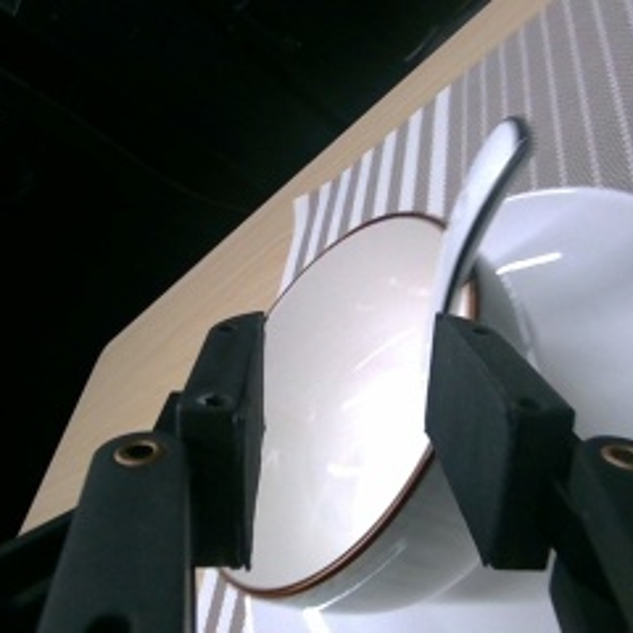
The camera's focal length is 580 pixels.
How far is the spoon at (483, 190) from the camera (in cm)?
11.0
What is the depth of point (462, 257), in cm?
11.4
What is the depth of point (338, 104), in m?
1.622
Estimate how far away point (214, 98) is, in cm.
151.8
